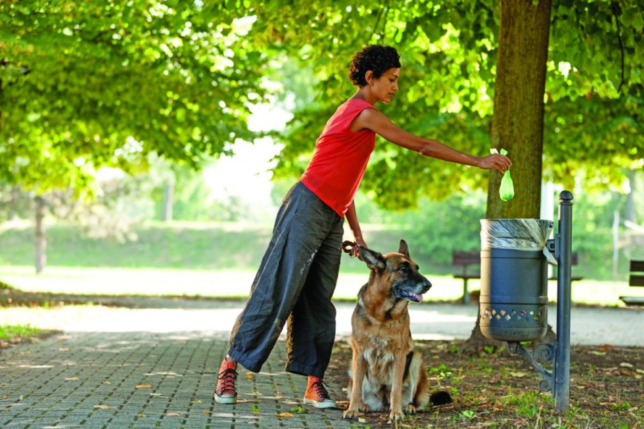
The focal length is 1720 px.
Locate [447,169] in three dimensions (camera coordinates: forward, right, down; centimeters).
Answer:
(3911, 285, -103)

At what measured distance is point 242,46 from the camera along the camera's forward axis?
2567cm

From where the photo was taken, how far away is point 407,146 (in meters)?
11.0

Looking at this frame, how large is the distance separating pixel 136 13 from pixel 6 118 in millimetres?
11294

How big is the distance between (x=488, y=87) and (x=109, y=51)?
826cm

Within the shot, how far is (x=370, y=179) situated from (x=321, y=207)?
86.0 feet

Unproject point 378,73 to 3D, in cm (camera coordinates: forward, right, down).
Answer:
(1164, 38, -95)

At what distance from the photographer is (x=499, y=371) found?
1658 centimetres

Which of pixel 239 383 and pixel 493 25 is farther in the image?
pixel 493 25

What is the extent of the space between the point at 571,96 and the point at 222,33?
708 cm

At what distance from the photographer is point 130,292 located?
147 feet

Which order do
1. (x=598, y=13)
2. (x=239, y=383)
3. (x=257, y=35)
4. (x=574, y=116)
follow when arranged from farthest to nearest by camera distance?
(x=574, y=116), (x=257, y=35), (x=598, y=13), (x=239, y=383)

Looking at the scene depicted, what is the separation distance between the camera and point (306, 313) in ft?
40.8

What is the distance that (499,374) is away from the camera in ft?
53.1

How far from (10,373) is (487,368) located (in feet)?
15.5

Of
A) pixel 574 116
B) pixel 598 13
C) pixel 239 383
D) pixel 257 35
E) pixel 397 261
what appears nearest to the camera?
pixel 397 261

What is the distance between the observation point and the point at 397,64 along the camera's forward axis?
11.7 metres

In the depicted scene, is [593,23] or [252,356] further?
[593,23]

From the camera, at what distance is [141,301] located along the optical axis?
3675 cm

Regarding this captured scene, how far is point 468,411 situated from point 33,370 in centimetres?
497

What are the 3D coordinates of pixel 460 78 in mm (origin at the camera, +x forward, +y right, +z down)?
(27453, 2221, -2174)

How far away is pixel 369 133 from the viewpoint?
37.9 feet

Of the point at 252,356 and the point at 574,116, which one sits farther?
the point at 574,116
